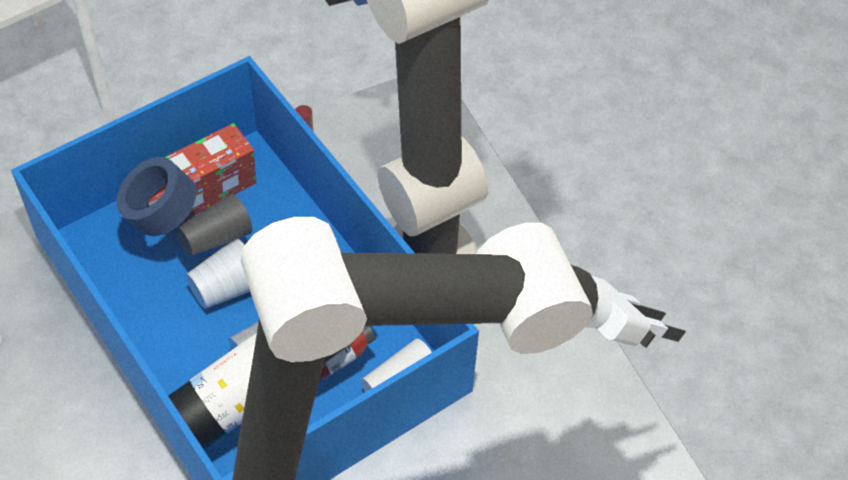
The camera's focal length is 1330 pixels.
Give me the longest visible dimension of the cup @ <215, 226>.
Options: 0.5 ft | 0.4 ft | 0.2 ft
=> 0.4 ft
width of the cup @ <215, 226>?
Options: 0.4 ft | 0.5 ft | 0.2 ft | 0.3 ft
=> 0.2 ft
distance from camera to the roll of tape?
Options: 6.5 ft | 3.2 ft | 2.2 ft | 4.5 ft
=> 6.5 ft
how far away is the cup @ <215, 226> from the camera in this shot
Options: 3.8 ft | 1.3 ft | 6.3 ft | 2.2 ft
=> 6.3 ft
